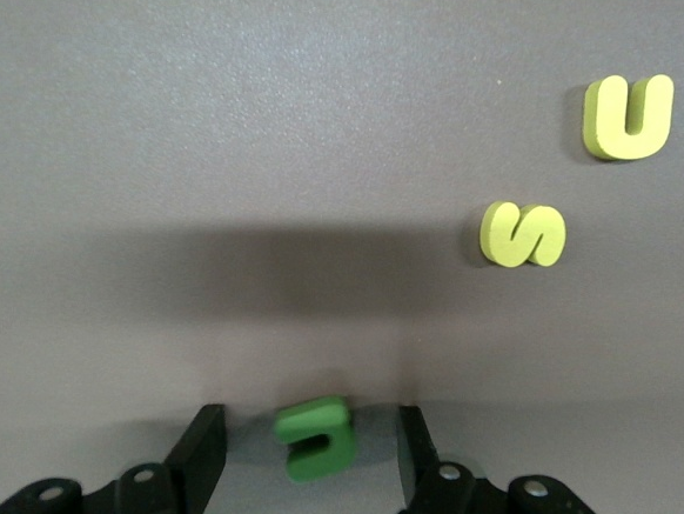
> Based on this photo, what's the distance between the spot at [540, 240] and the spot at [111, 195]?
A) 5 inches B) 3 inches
A) 5 inches
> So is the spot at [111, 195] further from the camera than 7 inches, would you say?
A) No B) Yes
A) No
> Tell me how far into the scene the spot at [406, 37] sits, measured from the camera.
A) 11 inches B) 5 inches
B) 5 inches
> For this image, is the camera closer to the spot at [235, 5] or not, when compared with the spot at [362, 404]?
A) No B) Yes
B) Yes
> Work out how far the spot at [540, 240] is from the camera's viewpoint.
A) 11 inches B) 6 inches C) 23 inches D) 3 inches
B) 6 inches
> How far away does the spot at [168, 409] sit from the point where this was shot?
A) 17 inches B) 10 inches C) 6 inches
C) 6 inches
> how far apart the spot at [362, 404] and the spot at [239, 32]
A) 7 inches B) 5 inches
B) 5 inches
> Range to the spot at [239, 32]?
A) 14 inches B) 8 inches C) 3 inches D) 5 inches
D) 5 inches
